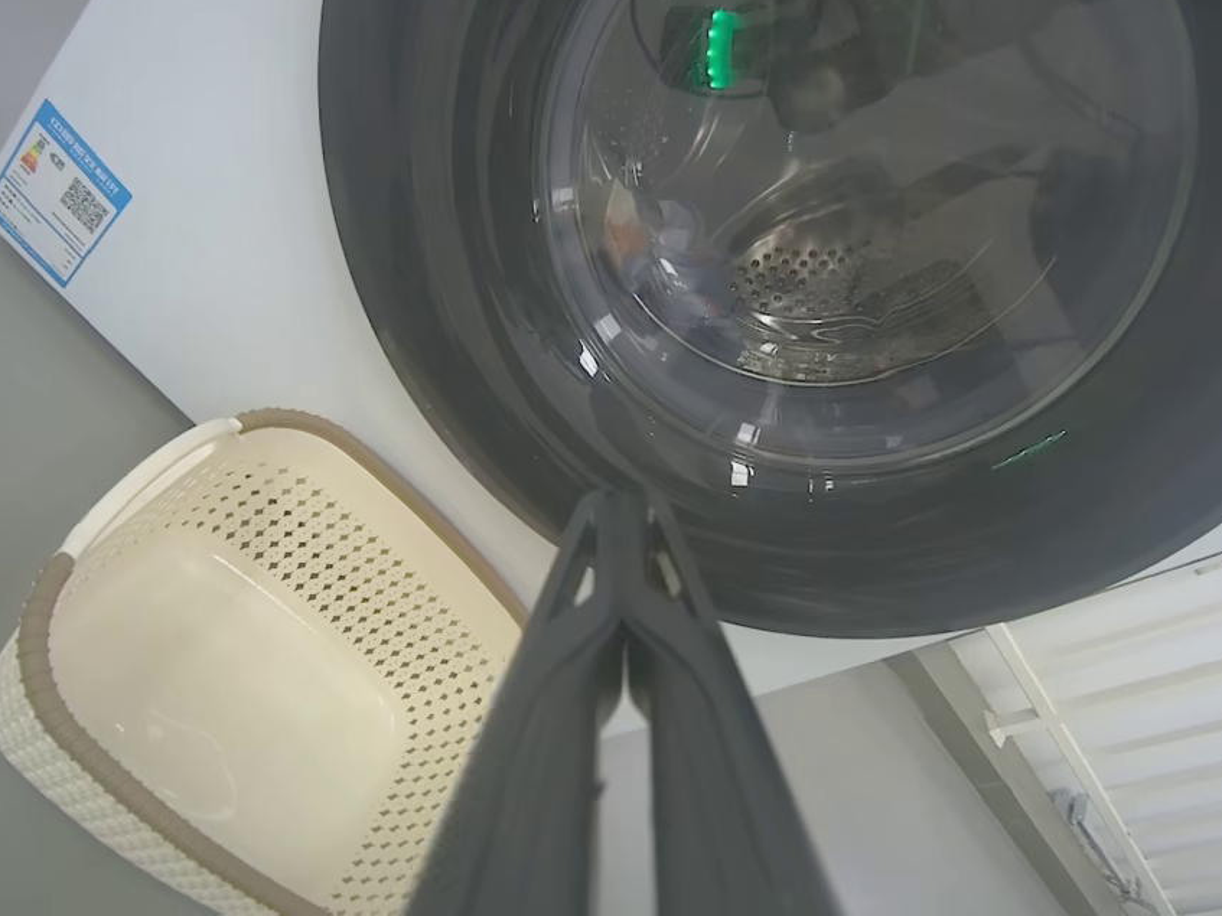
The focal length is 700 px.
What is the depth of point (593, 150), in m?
0.35
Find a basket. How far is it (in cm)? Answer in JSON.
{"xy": [256, 654], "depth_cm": 46.4}
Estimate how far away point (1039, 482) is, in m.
0.35
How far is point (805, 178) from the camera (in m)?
0.34
